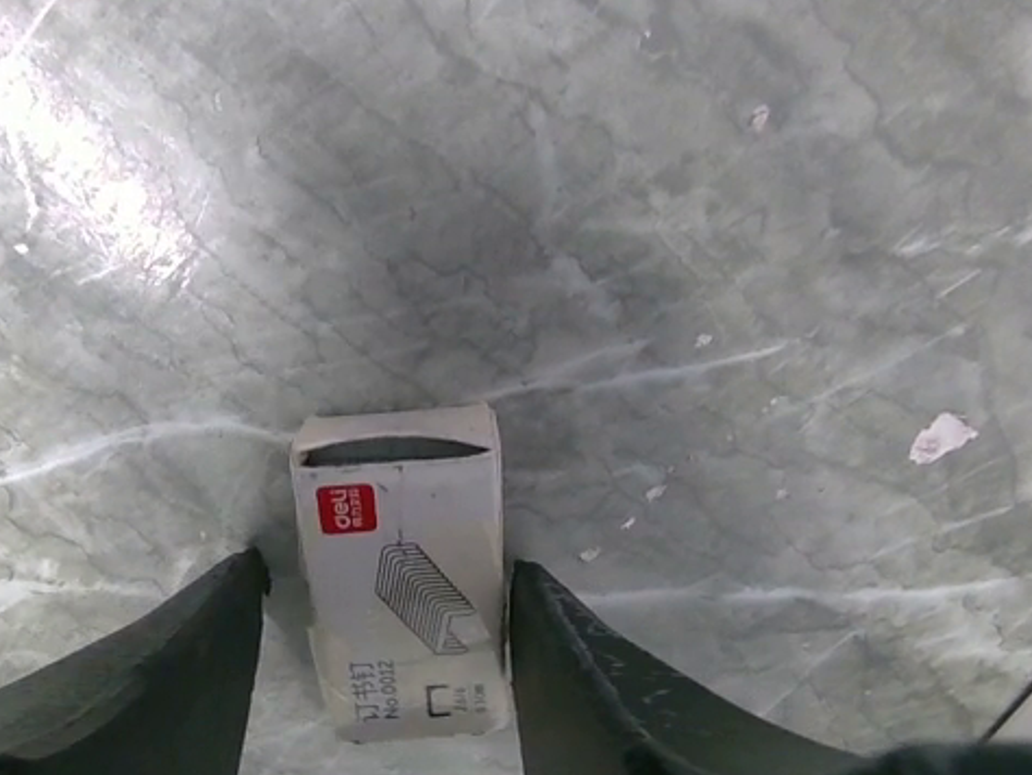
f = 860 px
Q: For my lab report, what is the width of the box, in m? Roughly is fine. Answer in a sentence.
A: The real-world width of the box is close to 0.03 m.
